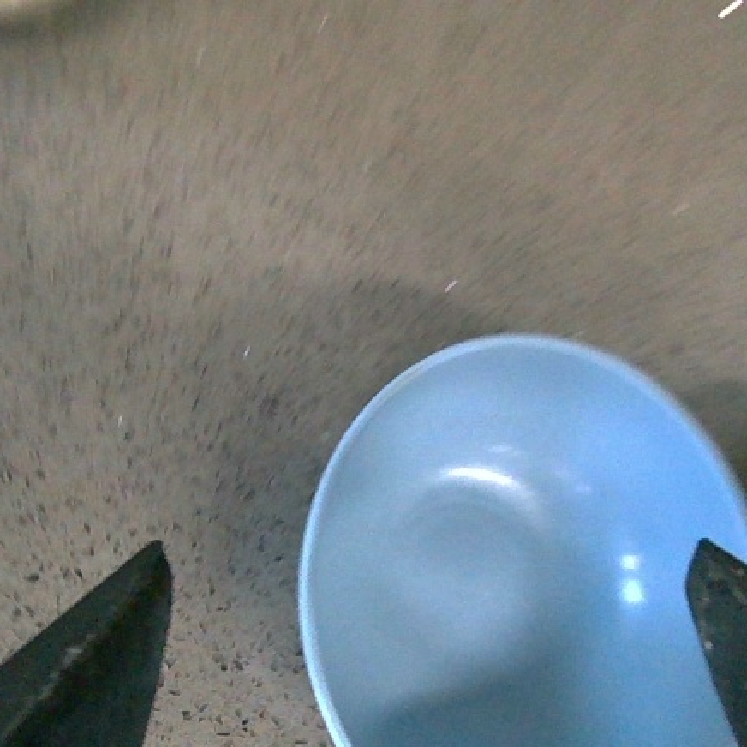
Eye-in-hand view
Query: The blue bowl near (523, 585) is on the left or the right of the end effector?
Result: The blue bowl near (523, 585)? right.
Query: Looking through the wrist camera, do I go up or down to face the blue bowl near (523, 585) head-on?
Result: Move down in the image.
